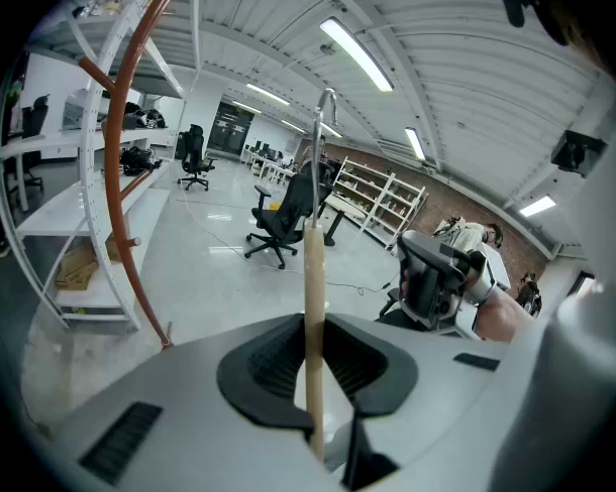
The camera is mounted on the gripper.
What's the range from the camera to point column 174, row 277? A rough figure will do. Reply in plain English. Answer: Roughly 1.0 m from the viewpoint.
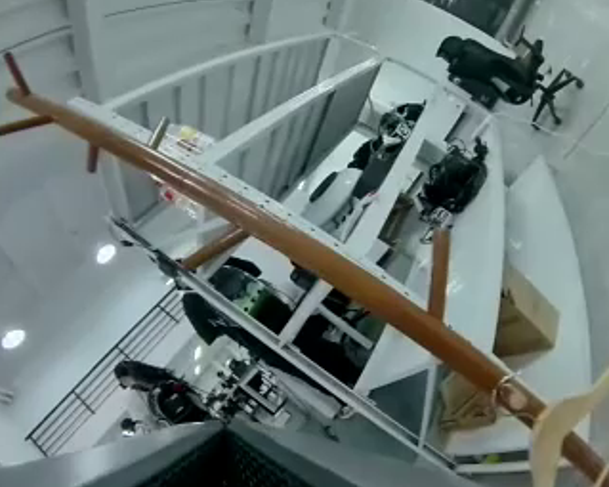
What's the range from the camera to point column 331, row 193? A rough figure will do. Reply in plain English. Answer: Roughly 1.2 m from the viewpoint.
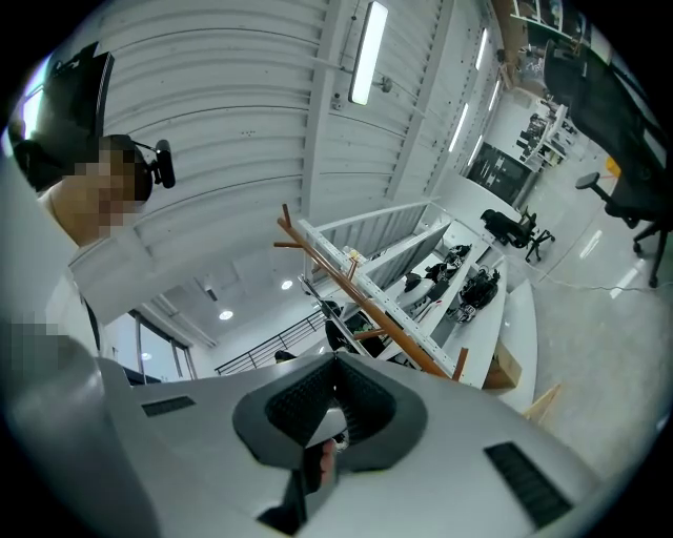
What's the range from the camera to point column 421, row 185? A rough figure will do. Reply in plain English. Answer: Roughly 3.5 m from the viewpoint.
